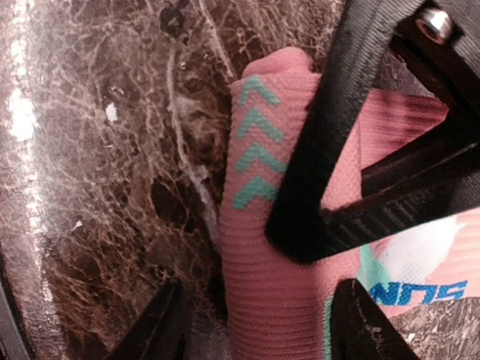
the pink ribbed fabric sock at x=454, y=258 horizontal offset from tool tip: 8 cm right
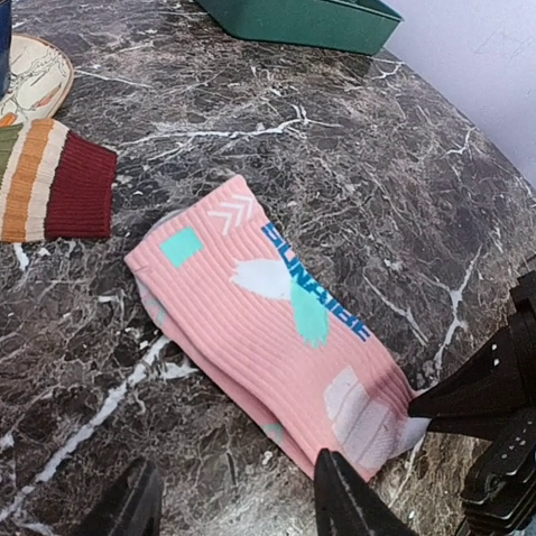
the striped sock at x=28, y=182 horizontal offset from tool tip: 12 cm left
